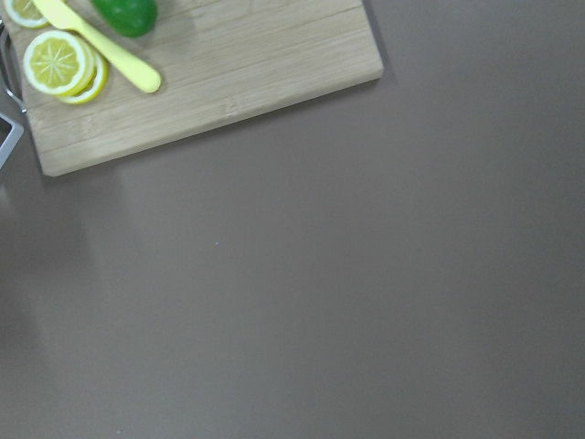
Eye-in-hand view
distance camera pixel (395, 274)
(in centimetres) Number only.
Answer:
39.0
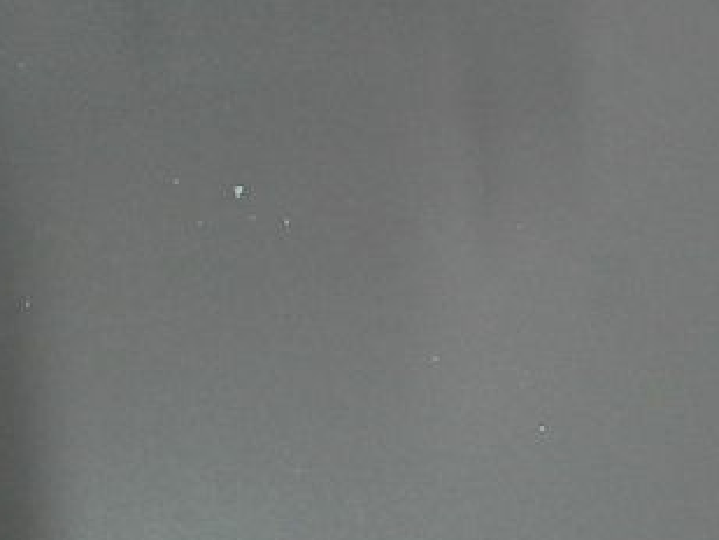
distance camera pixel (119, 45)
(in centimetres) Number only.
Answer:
32.5
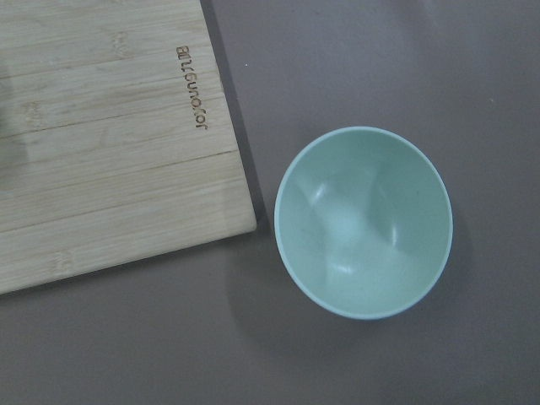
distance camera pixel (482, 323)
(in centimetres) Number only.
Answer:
34.7
